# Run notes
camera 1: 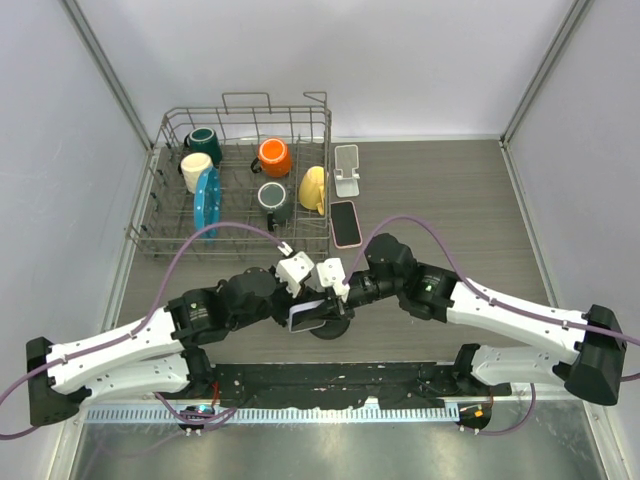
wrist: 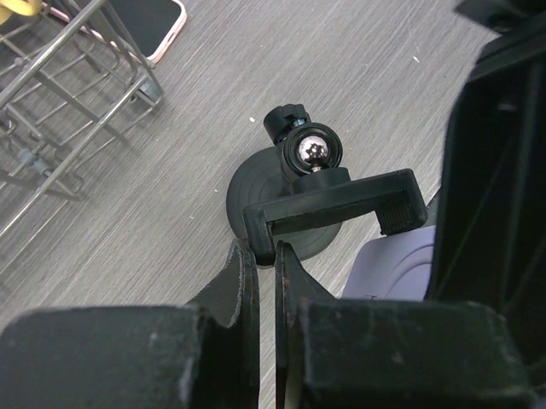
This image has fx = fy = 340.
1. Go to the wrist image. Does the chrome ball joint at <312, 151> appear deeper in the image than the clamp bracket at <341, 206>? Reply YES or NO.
YES
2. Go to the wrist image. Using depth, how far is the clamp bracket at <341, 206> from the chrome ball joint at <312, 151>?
Approximately 3.4 cm
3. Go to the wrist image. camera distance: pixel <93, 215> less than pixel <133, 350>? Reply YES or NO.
NO
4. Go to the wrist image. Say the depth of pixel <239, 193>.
Approximately 31.3 cm
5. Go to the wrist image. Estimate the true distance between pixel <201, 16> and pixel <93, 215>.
Approximately 23.2 cm
